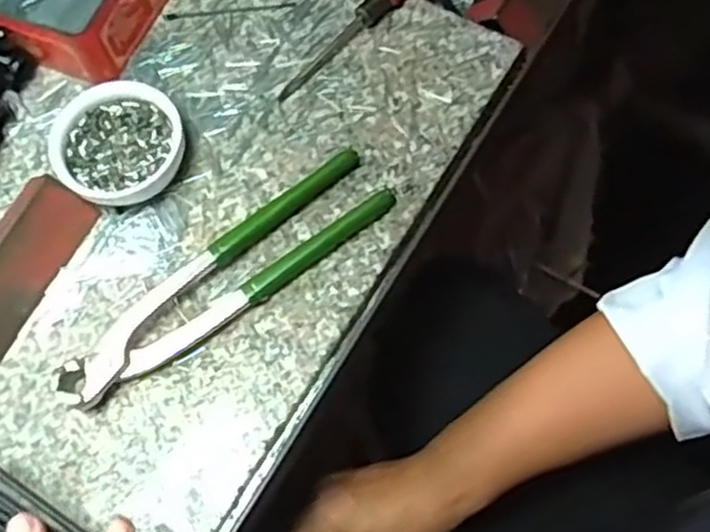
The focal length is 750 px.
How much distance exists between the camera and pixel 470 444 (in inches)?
18.02

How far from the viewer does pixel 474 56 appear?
0.463m

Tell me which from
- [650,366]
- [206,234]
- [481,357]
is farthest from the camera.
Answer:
[481,357]

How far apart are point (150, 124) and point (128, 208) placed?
0.165 ft

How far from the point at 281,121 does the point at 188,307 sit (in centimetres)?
12.6

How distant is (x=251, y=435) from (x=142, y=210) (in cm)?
14.5

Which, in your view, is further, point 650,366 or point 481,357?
point 481,357

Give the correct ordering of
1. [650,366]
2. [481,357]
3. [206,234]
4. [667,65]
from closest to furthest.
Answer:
[650,366]
[206,234]
[481,357]
[667,65]

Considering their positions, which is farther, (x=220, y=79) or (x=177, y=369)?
(x=220, y=79)

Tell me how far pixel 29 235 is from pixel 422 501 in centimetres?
27.5

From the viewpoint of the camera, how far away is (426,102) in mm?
452

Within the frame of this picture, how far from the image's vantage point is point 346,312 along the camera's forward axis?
0.404 meters

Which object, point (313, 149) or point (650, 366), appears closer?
point (650, 366)

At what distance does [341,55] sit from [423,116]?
0.221 feet

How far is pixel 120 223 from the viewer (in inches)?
16.80

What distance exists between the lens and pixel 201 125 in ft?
1.479

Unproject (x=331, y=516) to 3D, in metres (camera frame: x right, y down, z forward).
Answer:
(-0.014, 0.154, 0.465)

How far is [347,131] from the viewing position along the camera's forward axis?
0.447 meters

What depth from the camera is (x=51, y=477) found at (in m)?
0.377

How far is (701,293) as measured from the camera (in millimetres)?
376

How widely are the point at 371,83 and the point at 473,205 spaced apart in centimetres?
39.0

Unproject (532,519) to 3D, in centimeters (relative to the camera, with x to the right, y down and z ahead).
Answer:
(11.7, 16.6, 49.4)

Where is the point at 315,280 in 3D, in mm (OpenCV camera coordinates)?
(-22, 8, 412)
